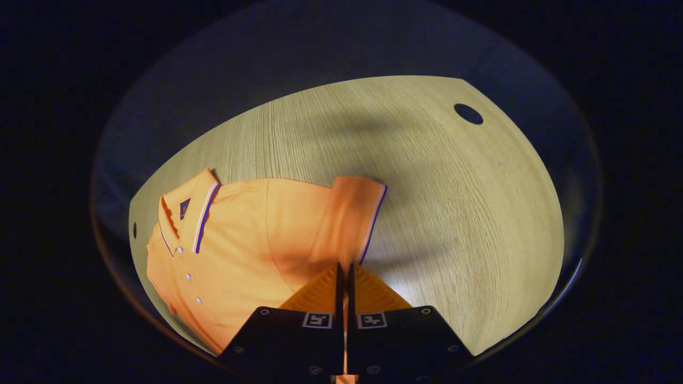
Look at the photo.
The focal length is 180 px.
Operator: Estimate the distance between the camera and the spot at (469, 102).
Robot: 0.201 metres
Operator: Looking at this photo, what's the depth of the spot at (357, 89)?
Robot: 0.223 metres
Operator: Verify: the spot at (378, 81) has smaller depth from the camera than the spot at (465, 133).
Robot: no
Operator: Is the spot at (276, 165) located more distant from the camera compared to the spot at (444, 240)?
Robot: yes
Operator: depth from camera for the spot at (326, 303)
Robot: 0.084 metres
